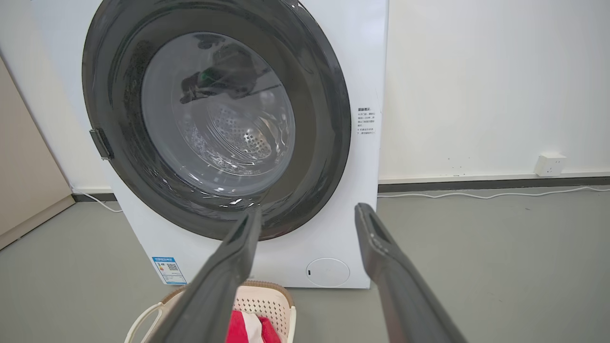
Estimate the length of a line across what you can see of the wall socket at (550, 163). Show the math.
Real size ≈ 10.8 cm
Opposite edges: (550, 152), (550, 176)
Size in the image = 176 − 152 = 24 px
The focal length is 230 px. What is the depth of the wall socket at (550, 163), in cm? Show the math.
Distance from the camera = focal length × real size / size in the image = 230 × 10.8 / 24 = 103.5 cm
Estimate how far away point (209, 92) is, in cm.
44.9
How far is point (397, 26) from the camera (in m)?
0.817
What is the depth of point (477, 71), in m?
0.856
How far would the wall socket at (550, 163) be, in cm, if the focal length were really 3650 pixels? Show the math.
Distance from the camera = focal length × real size / size in the image = 3650 × 10.8 / 24 = 1642.5 cm
